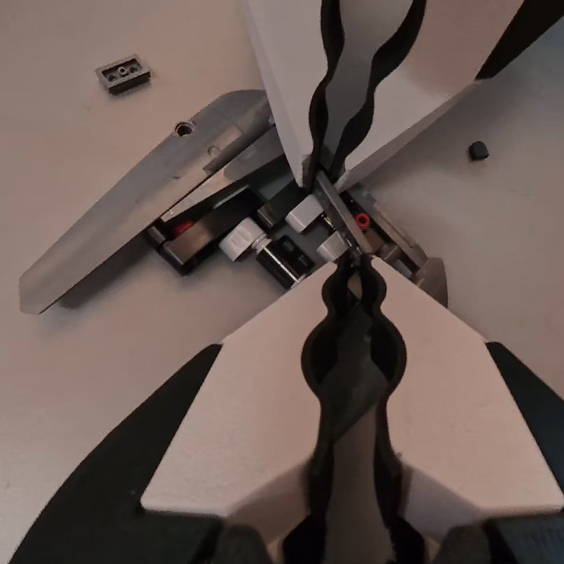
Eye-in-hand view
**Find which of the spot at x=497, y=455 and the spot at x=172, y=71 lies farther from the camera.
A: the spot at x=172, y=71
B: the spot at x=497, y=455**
A

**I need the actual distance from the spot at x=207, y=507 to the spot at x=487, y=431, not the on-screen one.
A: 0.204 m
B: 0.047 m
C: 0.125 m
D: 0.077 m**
B

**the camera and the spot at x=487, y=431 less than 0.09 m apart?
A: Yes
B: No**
A

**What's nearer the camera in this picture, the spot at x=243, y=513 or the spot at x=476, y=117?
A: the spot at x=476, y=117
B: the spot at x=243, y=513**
B

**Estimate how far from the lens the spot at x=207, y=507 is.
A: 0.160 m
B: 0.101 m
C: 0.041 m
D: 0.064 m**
D

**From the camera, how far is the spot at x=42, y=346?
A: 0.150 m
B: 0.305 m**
A

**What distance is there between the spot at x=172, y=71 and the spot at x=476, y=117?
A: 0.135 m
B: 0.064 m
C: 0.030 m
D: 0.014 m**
A

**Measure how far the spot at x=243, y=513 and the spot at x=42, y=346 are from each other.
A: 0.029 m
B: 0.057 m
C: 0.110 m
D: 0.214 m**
C

